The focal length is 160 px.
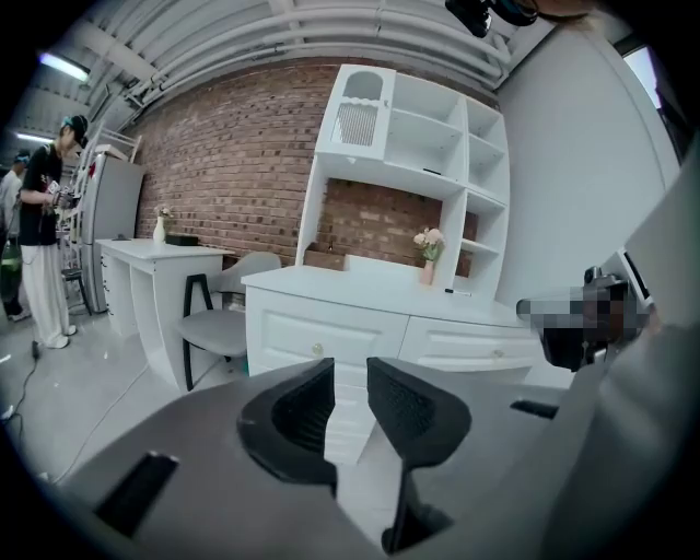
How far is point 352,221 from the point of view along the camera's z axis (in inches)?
37.83

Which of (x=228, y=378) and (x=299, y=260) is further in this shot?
(x=228, y=378)

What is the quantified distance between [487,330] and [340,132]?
0.922 metres

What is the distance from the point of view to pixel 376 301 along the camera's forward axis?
0.365 m

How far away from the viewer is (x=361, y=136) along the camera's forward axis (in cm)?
59.4

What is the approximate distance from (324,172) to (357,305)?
77.8 centimetres

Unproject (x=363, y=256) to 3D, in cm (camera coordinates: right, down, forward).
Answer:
(7.3, -14.0, 99.1)

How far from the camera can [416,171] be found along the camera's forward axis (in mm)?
624

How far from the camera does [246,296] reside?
0.353 m

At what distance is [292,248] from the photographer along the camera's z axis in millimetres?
1001

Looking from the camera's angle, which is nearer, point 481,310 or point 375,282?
point 481,310

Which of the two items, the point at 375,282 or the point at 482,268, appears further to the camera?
the point at 482,268

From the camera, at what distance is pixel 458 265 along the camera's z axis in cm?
96.2

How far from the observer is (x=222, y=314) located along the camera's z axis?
74.2cm

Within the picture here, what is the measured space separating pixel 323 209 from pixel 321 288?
0.718m

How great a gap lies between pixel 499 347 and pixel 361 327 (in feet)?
1.349

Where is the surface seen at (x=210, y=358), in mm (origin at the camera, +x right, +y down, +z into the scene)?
(-953, 533, 853)
